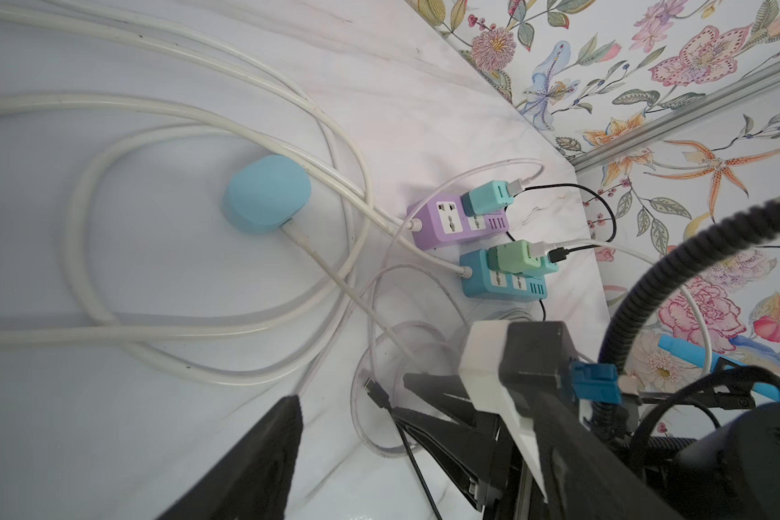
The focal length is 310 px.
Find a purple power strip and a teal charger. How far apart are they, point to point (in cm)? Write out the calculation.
Purple power strip: at (449, 228), depth: about 32.3 cm
Teal charger: at (267, 192), depth: about 20.3 cm
Difference in the image plane: about 13.3 cm
Depth difference = 32.3 - 20.3 = 12.0 cm
Total distance = sqrt(difference in the image plane^2 + depth difference^2) = sqrt(13.3^2 + 12.0^2) = 17.9 cm
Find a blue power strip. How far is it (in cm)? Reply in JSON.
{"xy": [491, 285], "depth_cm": 35.0}
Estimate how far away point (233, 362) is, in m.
0.18
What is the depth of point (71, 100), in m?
0.16
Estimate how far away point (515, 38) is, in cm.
56.1
